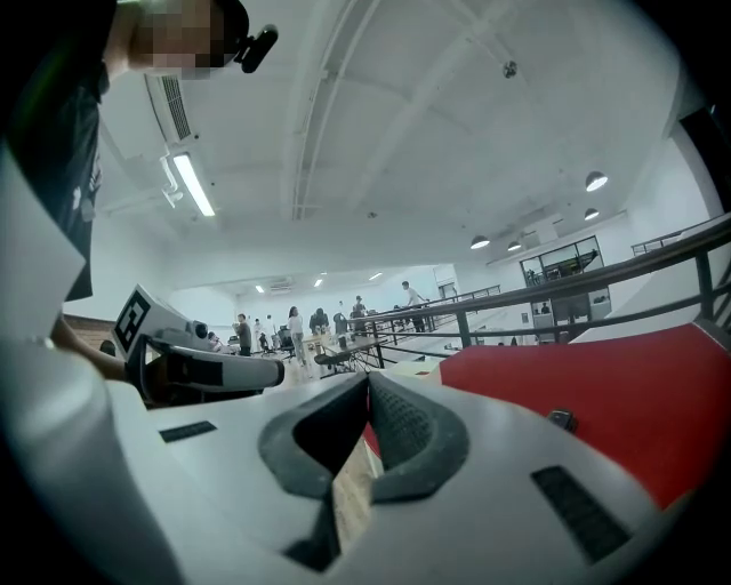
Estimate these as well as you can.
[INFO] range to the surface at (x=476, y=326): 5.31 m.
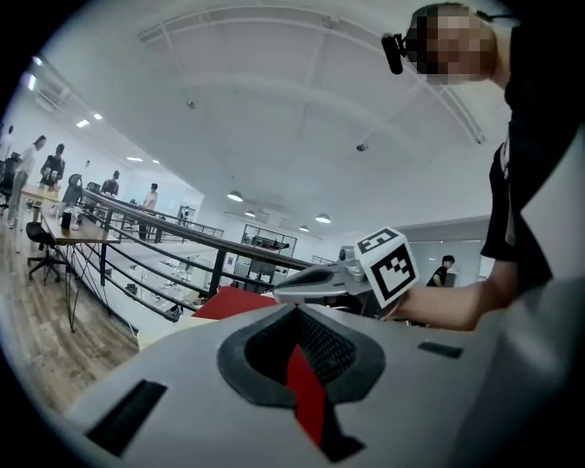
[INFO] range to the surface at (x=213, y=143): 3.29 m.
